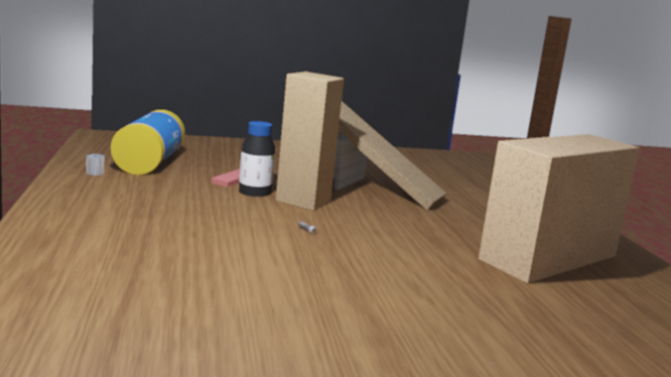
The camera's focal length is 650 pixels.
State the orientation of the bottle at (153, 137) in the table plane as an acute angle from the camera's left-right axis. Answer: ~88 degrees.
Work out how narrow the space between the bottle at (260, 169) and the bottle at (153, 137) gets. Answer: ~11 cm.
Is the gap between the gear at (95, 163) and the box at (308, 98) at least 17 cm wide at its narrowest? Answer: Yes.
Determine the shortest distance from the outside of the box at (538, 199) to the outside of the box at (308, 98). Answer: ~22 cm.
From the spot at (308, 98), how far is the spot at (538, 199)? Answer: ~31 cm.
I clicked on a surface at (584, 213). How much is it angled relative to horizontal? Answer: ~90 degrees.
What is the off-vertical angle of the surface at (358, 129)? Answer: ~61 degrees.
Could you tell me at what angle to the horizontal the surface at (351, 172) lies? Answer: ~90 degrees.
